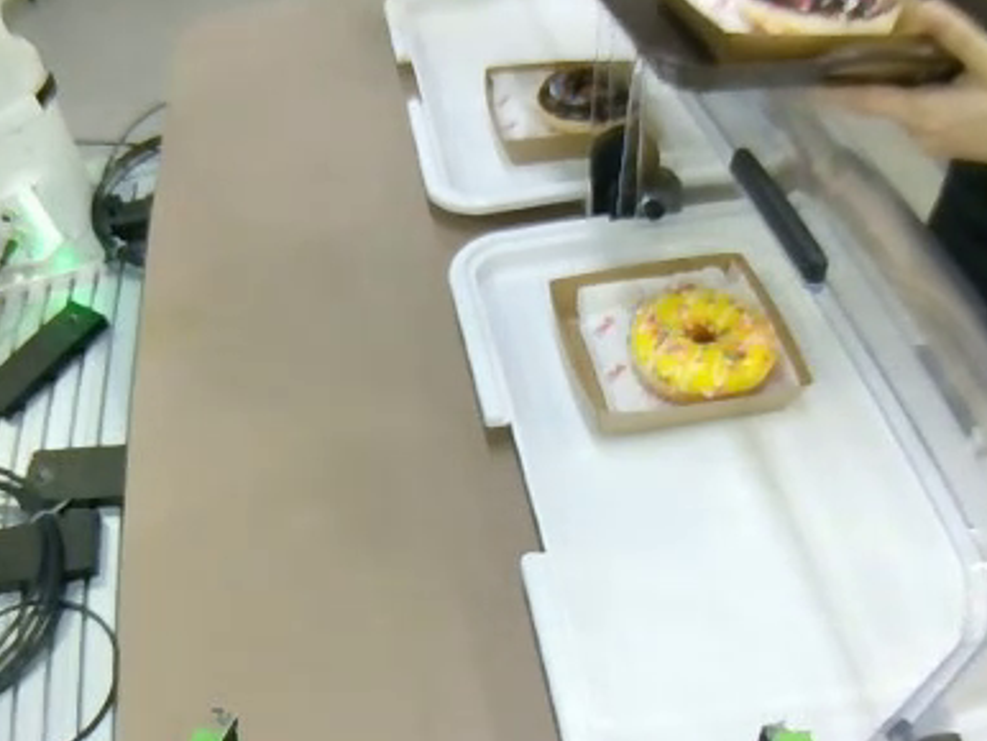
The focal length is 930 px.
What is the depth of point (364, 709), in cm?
49.0
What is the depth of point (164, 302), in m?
0.708
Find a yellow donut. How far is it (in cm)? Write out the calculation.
Position in the image: (701, 343)
Edge pixels: (630, 344), (778, 344)
Apparent span = 778 - 630 = 148 px
Real span ≈ 9.7 cm
Depth = focal length * real span / apparent span = 930 * 9.7 / 148 = 61.0 cm
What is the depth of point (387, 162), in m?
0.787
